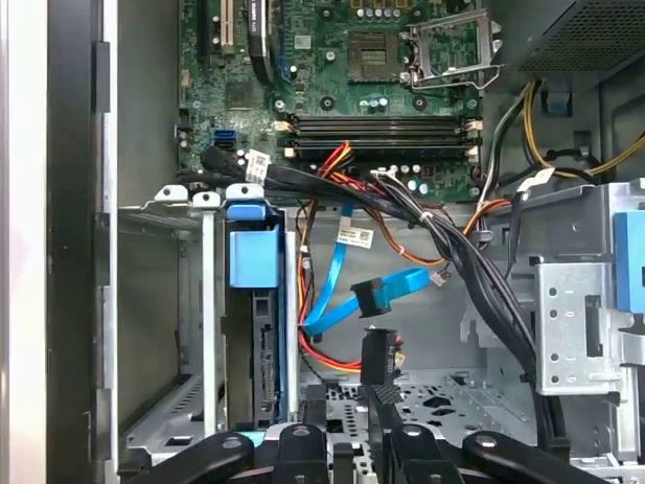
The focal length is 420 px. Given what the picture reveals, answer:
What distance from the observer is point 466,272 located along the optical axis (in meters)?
0.247

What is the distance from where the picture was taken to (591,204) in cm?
20.4

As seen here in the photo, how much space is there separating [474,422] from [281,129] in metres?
0.243

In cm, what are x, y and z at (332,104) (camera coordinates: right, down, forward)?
(0.9, -11.1, 33.5)

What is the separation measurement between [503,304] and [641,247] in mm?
75

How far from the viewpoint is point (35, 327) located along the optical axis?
0.345m

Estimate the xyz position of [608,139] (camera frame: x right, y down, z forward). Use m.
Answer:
(0.236, -0.084, 0.339)

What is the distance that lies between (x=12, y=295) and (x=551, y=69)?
0.468 meters

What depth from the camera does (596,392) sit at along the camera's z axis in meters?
0.188

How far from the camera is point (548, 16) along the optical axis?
0.251 meters

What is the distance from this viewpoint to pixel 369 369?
0.173 meters

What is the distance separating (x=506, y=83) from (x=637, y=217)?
7.44 inches

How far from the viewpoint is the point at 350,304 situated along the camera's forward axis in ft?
0.796

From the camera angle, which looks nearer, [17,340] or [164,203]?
[164,203]

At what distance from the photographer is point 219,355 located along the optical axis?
19.5 cm

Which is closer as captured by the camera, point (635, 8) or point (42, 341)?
point (635, 8)

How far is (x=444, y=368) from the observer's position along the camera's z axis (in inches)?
13.65

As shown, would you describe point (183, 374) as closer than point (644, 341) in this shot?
No

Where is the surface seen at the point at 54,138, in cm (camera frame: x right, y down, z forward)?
(-11.3, -4.4, 17.4)

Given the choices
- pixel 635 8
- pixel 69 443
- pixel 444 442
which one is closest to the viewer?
pixel 444 442

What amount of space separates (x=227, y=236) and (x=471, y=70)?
0.237 metres

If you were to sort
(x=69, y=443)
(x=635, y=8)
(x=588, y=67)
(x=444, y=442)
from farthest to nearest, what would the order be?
1. (x=588, y=67)
2. (x=635, y=8)
3. (x=69, y=443)
4. (x=444, y=442)

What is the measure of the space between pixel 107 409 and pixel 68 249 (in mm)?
71
